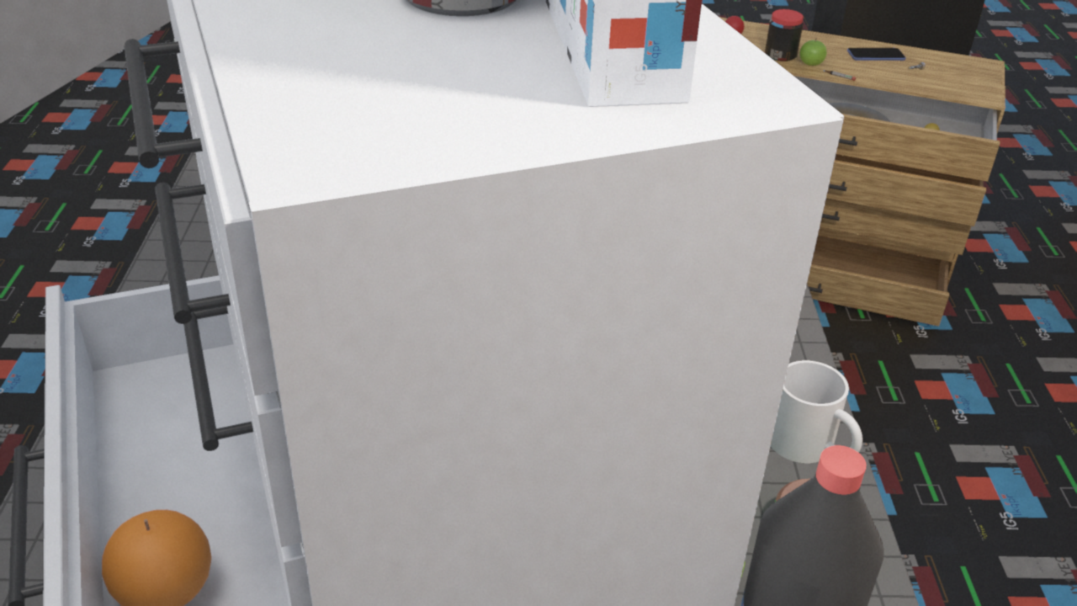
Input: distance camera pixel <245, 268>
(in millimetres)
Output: 478
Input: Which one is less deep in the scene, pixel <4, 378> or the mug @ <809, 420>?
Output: mug @ <809, 420>
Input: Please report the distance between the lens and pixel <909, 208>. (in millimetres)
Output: 2604
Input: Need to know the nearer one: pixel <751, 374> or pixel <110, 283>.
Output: pixel <751, 374>
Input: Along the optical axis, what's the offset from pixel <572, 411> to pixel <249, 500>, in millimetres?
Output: 323
